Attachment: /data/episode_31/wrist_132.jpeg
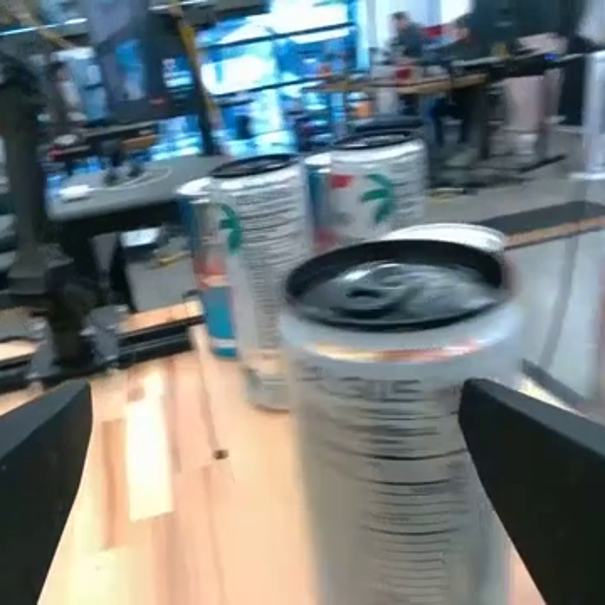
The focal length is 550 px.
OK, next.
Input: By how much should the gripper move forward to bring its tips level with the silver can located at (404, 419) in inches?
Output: 0.2
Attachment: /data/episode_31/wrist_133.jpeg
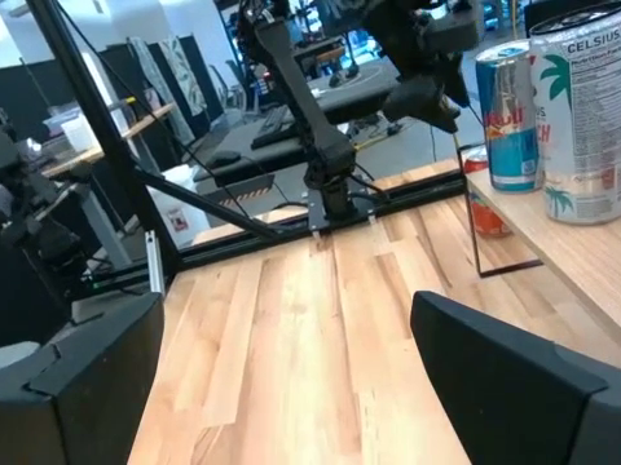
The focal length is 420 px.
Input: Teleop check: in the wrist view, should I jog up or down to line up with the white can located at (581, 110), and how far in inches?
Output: up: 1.4
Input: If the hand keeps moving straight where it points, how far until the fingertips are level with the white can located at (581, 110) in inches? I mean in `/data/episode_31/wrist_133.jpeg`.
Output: 8.2
